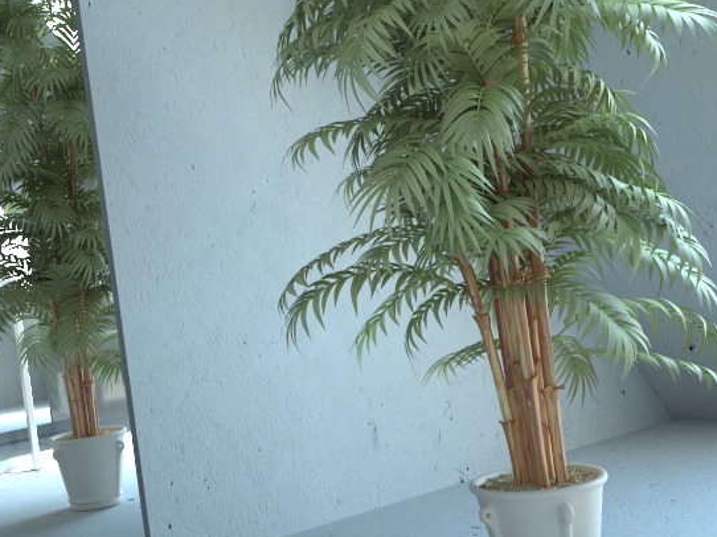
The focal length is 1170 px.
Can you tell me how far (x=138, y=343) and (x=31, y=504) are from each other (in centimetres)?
50

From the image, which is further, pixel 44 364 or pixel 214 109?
pixel 214 109

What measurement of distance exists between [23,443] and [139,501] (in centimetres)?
37

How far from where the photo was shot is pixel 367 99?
3.69 meters

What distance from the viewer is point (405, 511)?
3.52 m

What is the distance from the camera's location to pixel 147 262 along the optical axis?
315 cm

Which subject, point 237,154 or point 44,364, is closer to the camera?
point 44,364

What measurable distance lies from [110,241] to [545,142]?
1.25m

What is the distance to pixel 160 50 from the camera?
127 inches

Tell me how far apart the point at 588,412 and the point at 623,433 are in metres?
0.21

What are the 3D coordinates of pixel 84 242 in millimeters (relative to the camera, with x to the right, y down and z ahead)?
(-725, -68, 3049)

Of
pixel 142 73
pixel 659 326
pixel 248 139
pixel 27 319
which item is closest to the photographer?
pixel 27 319

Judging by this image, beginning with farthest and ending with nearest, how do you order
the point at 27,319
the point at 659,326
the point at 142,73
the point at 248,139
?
the point at 659,326
the point at 248,139
the point at 142,73
the point at 27,319

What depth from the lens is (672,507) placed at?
3215 mm

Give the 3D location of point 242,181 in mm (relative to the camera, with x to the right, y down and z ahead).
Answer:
(-334, -250, 3370)

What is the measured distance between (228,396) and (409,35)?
4.42 feet

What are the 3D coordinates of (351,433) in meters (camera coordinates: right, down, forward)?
(-0.02, 0.49, 3.56)

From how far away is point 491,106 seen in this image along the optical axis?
222 cm

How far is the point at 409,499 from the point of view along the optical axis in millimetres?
3673

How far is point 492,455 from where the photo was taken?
12.9 ft

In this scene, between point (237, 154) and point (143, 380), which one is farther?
point (237, 154)

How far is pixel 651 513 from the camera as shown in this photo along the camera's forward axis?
3.17 meters

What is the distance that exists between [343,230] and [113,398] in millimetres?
921
